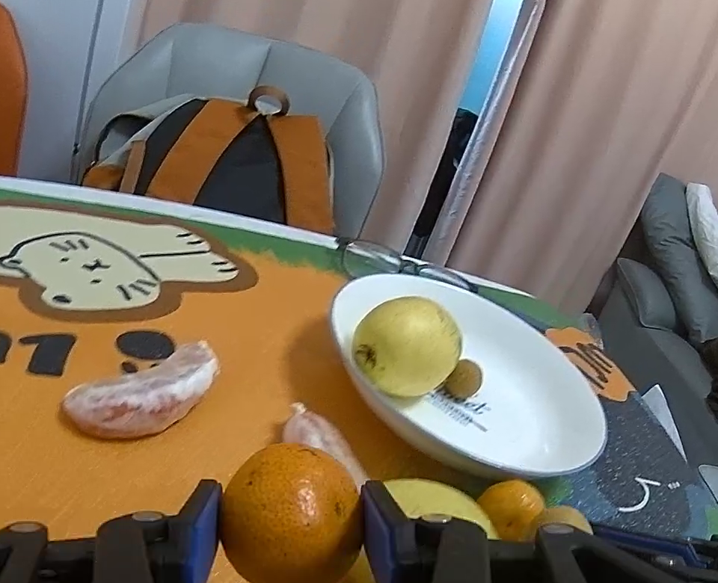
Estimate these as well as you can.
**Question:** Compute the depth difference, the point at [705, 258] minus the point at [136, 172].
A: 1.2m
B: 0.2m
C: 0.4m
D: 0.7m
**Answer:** A

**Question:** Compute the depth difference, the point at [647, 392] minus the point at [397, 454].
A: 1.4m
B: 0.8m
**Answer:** A

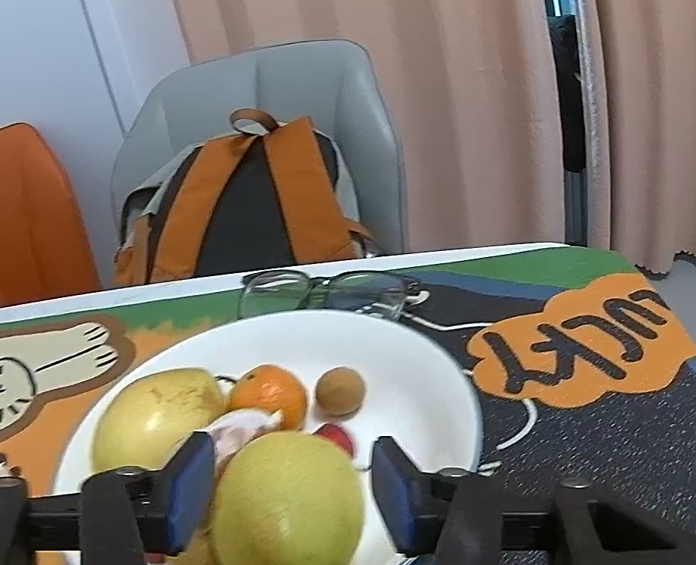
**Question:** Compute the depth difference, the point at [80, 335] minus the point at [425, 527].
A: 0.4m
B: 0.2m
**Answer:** A

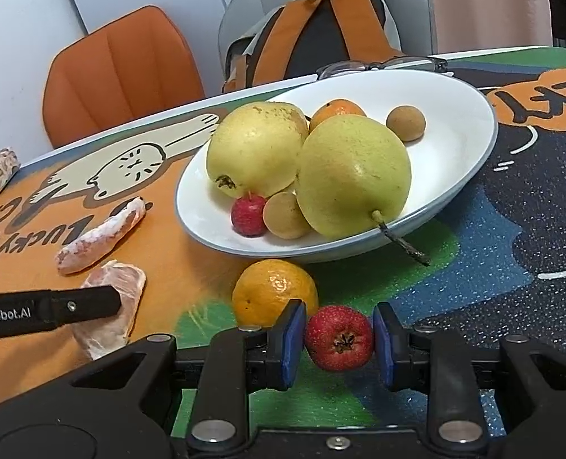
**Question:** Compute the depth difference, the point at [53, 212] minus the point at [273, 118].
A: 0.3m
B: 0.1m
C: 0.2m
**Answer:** C

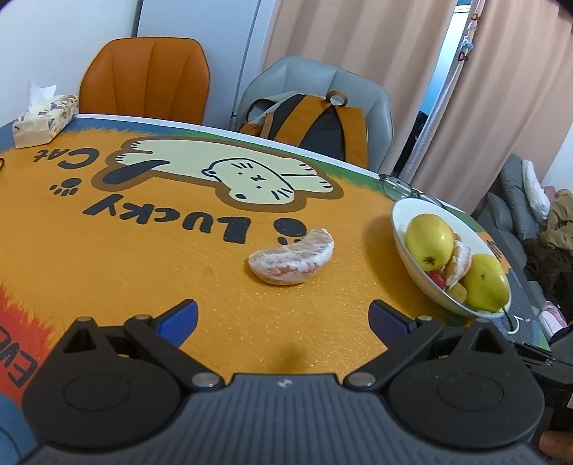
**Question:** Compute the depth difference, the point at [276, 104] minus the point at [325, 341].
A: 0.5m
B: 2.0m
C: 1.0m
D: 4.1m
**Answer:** A

